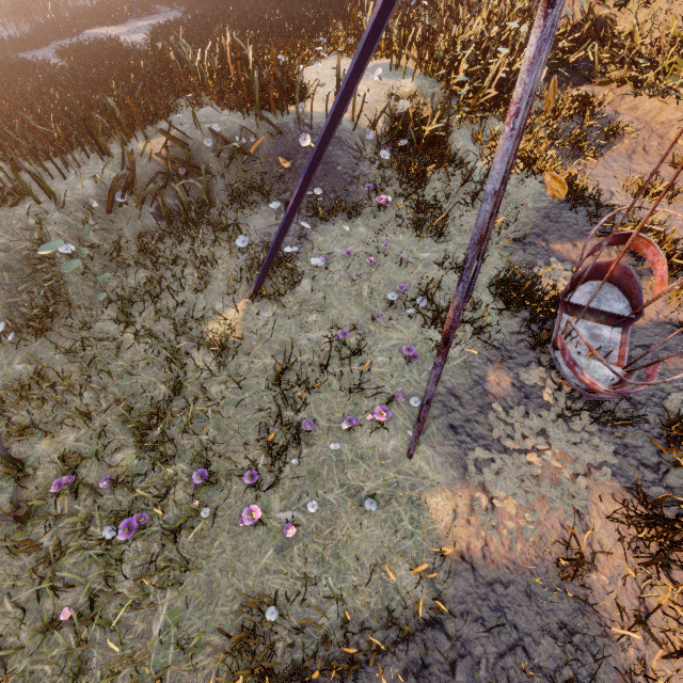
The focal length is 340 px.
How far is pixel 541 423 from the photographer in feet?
14.8

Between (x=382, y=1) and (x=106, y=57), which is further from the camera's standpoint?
(x=106, y=57)

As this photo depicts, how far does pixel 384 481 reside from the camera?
12.8 ft

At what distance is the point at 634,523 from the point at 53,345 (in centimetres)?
834

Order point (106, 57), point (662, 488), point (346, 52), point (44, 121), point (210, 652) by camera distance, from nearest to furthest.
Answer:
point (210, 652), point (662, 488), point (44, 121), point (346, 52), point (106, 57)

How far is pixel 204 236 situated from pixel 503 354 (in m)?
6.30

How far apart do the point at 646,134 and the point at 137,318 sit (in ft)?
41.7

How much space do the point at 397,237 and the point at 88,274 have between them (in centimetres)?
579

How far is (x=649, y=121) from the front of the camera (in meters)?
8.86

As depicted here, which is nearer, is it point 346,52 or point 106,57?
point 346,52

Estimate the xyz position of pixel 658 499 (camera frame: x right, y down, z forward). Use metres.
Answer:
(3.42, 1.70, 3.67)

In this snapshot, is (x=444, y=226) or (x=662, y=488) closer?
(x=662, y=488)

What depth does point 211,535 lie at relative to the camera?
12.4ft

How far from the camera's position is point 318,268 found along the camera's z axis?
21.2 feet

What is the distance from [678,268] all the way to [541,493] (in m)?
4.55

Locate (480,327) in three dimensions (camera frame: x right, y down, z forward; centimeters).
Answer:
(210, -22, 514)

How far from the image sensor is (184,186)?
792 centimetres

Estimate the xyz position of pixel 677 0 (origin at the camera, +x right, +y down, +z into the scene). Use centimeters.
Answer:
(951, -966, 968)

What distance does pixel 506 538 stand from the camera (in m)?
3.63

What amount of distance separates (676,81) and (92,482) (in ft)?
47.4

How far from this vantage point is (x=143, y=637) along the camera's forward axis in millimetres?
3271

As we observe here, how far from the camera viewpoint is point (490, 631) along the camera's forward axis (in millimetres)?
3146

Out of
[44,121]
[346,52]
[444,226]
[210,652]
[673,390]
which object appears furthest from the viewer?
[346,52]
